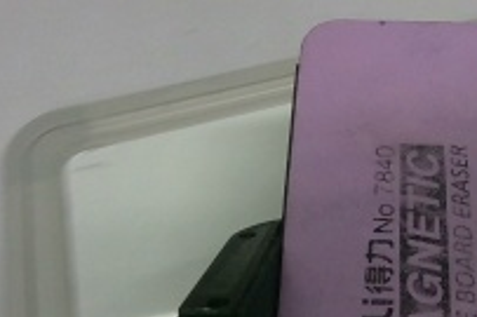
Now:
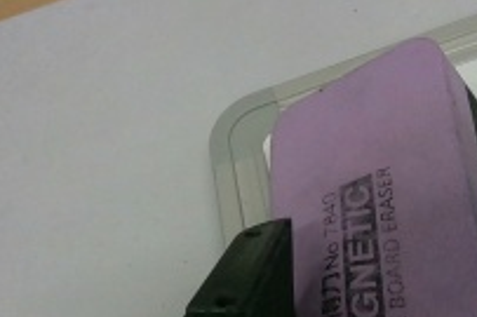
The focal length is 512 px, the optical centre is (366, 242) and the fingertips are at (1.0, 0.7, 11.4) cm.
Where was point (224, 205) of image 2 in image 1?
[11, 232]
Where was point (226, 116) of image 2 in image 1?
[27, 131]
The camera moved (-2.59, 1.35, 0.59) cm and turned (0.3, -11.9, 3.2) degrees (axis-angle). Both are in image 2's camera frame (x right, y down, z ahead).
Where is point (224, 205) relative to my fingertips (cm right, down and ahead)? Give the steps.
Match in image 1: (11, 232)
Lens distortion: small
Without the rotation = (11, 232) rotated by (-0.3, 11.9, -3.2) degrees = (150, 251)
Parallax in x = 150 - 224 = -74 px
Pixels from centre = 150 - 366 = -216 px
Depth = (focal length × move right - pixels from centre × move ahead) / parallax = (512 × (-2.59) - (-216) × 0.59) / (-74) = (-1326.08 - (-127.44)) / (-74) = -1198.64 / (-74) = 16.2 cm
Right of the camera = (x - centre x) × depth / focal length = (224 - 366) × 16.2 / 512 = -4.5 cm
Down from the camera = (y - centre y) × depth / focal length = (205 - 242) × 16.2 / 512 = -1.2 cm
From the fingertips = (right, down, depth) - fingertips = (-4.5, -1.2, 16.2) - (1.0, 0.7, 11.4) = (-5.5, -1.9, 4.8) cm
Would the fingertips close on that exact spot? no
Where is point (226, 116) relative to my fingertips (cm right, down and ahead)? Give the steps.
Match in image 1: (27, 131)
Lens distortion: small
Without the rotation = (27, 131) rotated by (-0.3, 11.9, -3.2) degrees = (159, 160)
Parallax in x = 159 - 226 = -67 px
Pixels from centre = 159 - 366 = -207 px
Depth = (focal length × move right - pixels from centre × move ahead) / parallax = (512 × (-2.59) - (-207) × 0.59) / (-67) = (-1326.08 - (-122.13)) / (-67) = -1203.95 / (-67) = 18.0 cm
Right of the camera = (x - centre x) × depth / focal length = (226 - 366) × 18.0 / 512 = -4.9 cm
Down from the camera = (y - centre y) × depth / focal length = (116 - 242) × 18.0 / 512 = -4.4 cm
From the fingertips = (right, down, depth) - fingertips = (-4.9, -4.4, 18.0) - (1.0, 0.7, 11.4) = (-5.9, -5.1, 6.6) cm
Would the fingertips close on that exact spot? no
